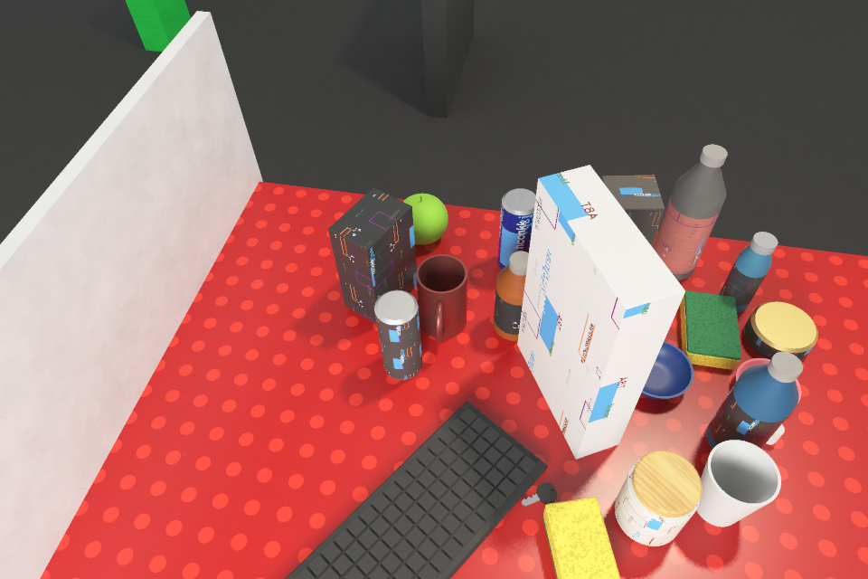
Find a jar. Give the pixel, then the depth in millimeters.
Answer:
(657, 498), 661 millimeters

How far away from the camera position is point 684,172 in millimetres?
2116

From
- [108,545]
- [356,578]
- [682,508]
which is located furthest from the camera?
[108,545]

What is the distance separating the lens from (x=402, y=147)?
7.341 ft

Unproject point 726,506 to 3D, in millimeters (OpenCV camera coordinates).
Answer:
(308, 228, 682)

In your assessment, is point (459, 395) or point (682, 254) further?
point (682, 254)

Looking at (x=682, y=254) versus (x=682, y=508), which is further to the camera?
(x=682, y=254)

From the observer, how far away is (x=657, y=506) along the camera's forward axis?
25.81 inches

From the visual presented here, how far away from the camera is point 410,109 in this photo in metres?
2.376

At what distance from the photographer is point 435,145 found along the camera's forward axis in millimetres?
2241

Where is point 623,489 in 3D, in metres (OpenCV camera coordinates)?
(0.208, 0.220, 0.711)

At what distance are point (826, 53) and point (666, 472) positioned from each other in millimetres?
2502

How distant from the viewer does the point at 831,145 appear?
2179 mm

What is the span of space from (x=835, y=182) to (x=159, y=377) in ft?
6.842

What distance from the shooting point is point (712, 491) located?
27.12 inches

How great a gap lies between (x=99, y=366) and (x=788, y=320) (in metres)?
0.886

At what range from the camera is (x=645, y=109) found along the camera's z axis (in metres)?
2.330

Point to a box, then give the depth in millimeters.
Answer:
(374,251), 819 millimeters

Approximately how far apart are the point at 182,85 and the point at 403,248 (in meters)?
0.365
